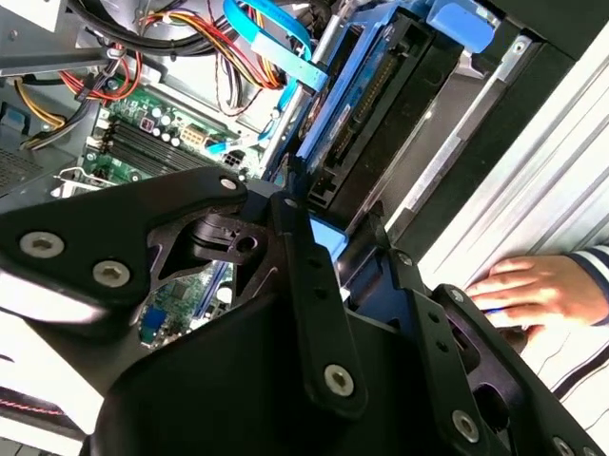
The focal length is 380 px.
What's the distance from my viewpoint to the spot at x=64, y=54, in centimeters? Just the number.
25

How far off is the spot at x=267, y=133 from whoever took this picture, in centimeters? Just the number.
29

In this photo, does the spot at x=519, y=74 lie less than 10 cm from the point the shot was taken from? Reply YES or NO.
NO

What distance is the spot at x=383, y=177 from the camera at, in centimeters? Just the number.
15

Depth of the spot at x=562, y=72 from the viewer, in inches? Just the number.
7

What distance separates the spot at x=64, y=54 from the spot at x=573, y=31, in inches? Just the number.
12

